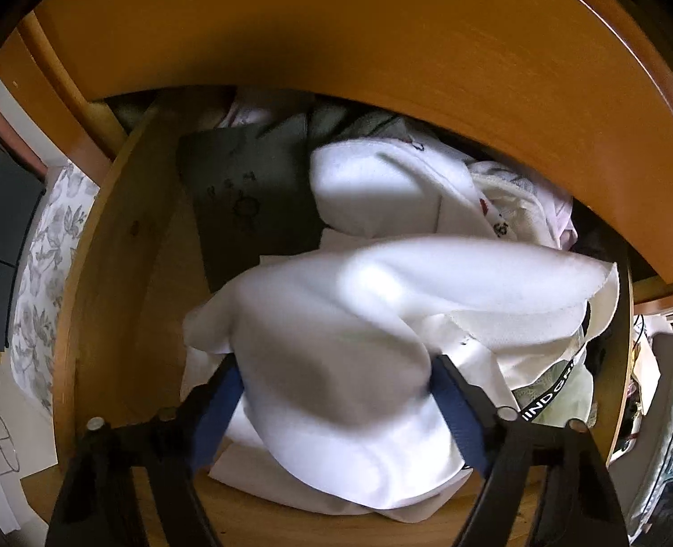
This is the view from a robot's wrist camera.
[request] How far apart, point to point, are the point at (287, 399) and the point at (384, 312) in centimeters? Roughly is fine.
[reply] 5 centimetres
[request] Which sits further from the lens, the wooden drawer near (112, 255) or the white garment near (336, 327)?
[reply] the wooden drawer
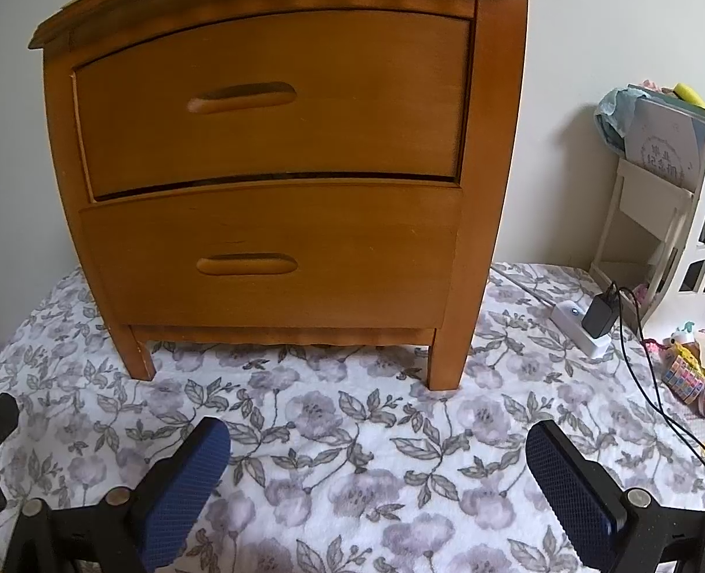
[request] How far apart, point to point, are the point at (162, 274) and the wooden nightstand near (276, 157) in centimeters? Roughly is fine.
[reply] 18 centimetres
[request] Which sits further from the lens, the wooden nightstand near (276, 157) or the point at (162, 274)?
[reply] the point at (162, 274)
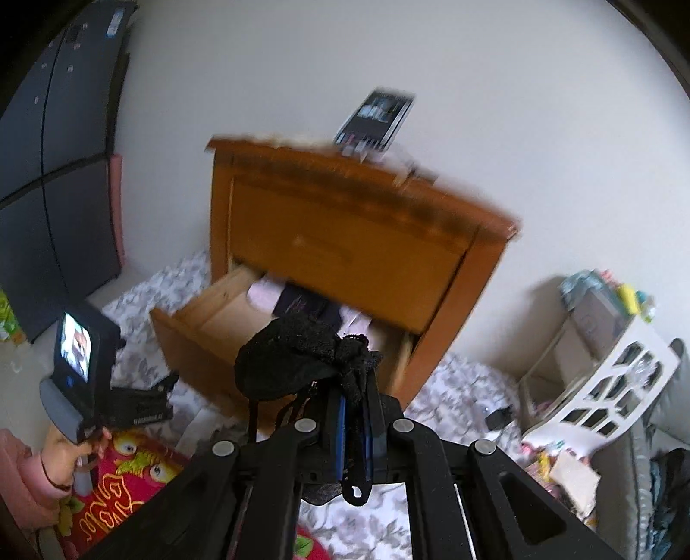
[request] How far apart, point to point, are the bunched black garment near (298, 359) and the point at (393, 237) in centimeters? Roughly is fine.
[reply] 28 centimetres
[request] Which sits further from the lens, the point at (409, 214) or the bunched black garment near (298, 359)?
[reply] the point at (409, 214)
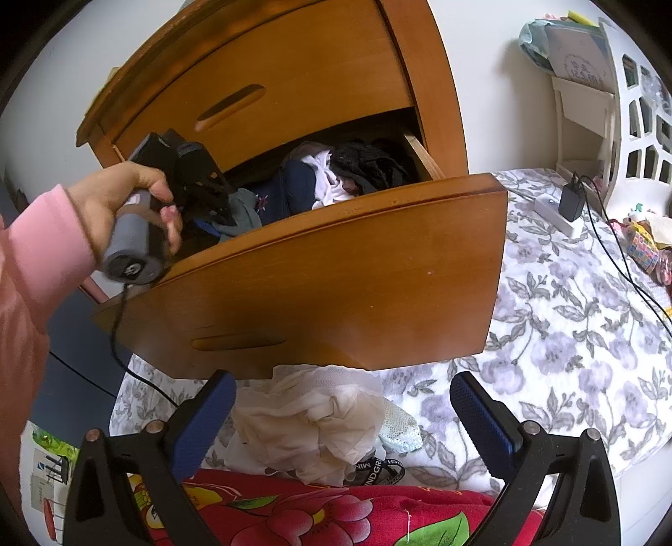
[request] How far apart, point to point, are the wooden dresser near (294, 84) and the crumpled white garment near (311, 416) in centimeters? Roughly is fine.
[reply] 31 centimetres
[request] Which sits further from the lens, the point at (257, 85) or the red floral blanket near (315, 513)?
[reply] the point at (257, 85)
